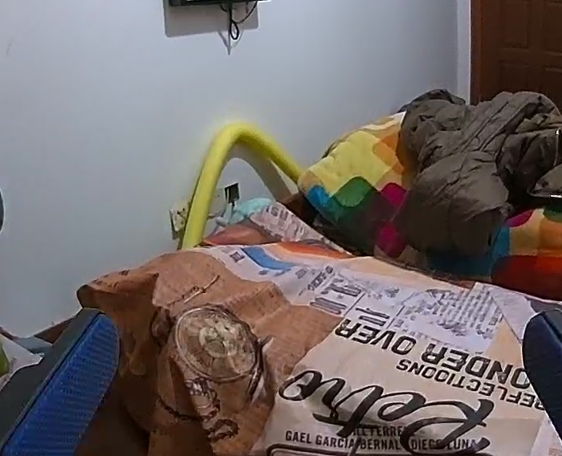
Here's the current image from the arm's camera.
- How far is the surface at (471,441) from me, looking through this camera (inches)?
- ~19.7 inches
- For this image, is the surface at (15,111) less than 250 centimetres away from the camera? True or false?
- True
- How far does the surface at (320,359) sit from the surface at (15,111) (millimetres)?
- ~1058 millimetres
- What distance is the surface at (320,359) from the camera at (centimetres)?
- ~67.1 centimetres
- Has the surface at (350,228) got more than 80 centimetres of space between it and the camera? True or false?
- True
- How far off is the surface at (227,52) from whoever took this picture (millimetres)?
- ~1669 millimetres
